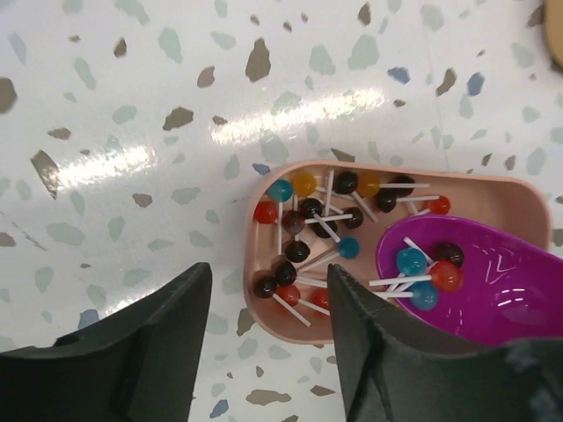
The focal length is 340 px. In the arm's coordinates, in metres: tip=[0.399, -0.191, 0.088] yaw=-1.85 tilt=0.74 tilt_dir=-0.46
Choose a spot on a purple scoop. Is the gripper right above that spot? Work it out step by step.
Purple scoop: at (508, 299)
Where the gripper would land: (255, 241)
Error right in the picture ≈ 0.132 m
Error up in the picture ≈ -0.025 m
Picture right, in the arm's axes = (cos(yaw), sin(yaw)) = (cos(-1.85), sin(-1.85)) = (-0.276, -0.961)
Picture up, in the arm's axes = (-sin(yaw), cos(yaw)) = (0.961, -0.276)
Move = error right × picture right + error up × picture up = 0.132 × (-0.276, -0.961) + (-0.025) × (0.961, -0.276) = (-0.060, -0.120) m
Goal = tip + move = (0.399, -0.191) + (-0.060, -0.120) = (0.339, -0.311) m
Distance to move = √((-0.060)² + (-0.120)²) = 0.134 m
Lined up (within 0.02 m)? 0.134 ≥ 0.02, so no
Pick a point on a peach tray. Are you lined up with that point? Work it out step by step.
Peach tray: at (507, 204)
Where the gripper would land: (255, 241)
Error right in the picture ≈ 0.174 m
Error up in the picture ≈ 0.022 m
Picture right, in the arm's axes = (cos(yaw), sin(yaw)) = (cos(-1.85), sin(-1.85)) = (-0.276, -0.961)
Picture up, in the arm's axes = (-sin(yaw), cos(yaw)) = (0.961, -0.276)
Move = error right × picture right + error up × picture up = 0.174 × (-0.276, -0.961) + 0.022 × (0.961, -0.276) = (-0.027, -0.173) m
Goal = tip + move = (0.399, -0.191) + (-0.027, -0.173) = (0.372, -0.364) m
Distance to move = √((-0.027)² + (-0.173)²) = 0.175 m
Lined up (within 0.02 m)? 0.175 ≥ 0.02, so no
